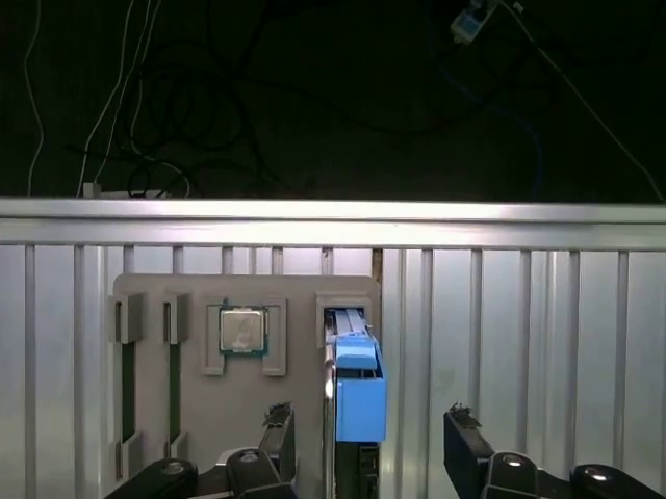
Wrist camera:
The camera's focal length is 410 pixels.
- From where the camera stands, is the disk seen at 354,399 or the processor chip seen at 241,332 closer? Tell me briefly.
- Closer: the disk
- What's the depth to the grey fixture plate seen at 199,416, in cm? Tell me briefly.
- Roughly 32.1 cm from the viewpoint.
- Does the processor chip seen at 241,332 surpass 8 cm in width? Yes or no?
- no
